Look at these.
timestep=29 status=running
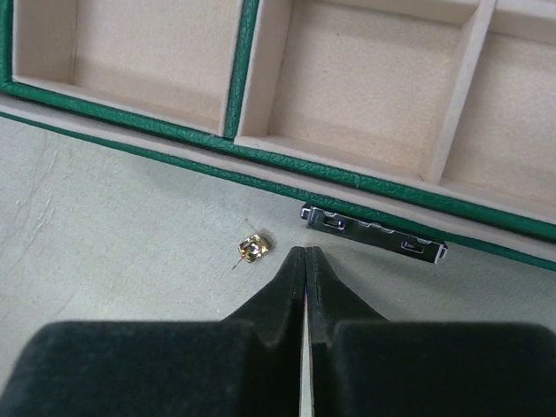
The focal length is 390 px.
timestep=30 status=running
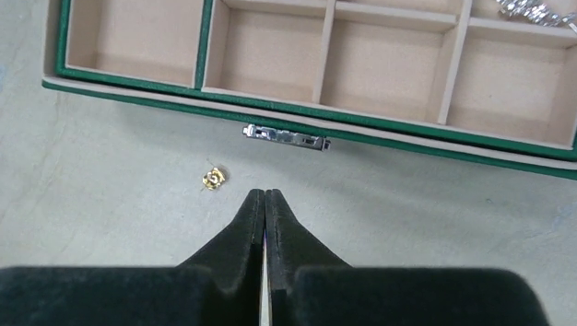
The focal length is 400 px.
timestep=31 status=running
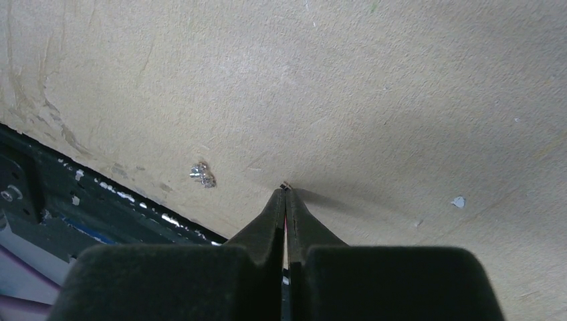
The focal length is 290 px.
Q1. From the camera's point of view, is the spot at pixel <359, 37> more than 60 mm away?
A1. Yep

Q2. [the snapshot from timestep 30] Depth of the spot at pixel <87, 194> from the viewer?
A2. It's 242 mm away.

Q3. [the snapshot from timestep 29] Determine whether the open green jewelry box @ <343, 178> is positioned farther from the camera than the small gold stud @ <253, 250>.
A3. Nope

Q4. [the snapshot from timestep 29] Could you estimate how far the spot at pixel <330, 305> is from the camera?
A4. 86 mm or so.

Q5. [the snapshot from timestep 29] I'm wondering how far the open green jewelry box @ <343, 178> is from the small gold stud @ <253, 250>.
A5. Close to 82 mm.

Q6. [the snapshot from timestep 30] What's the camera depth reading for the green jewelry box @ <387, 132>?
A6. Around 153 mm.

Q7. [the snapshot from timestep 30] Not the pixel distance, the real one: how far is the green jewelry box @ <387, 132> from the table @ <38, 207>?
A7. Approximately 223 mm.

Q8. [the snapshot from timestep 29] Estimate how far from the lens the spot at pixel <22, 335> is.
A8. The depth is 213 mm.

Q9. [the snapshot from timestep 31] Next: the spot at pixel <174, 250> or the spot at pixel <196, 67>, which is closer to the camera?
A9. The spot at pixel <174, 250> is the nearer one.

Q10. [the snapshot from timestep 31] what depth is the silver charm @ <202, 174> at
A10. The camera is 164 mm from the silver charm @ <202, 174>.

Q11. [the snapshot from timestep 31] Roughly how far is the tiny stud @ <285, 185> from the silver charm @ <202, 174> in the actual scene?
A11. My estimate is 50 mm.

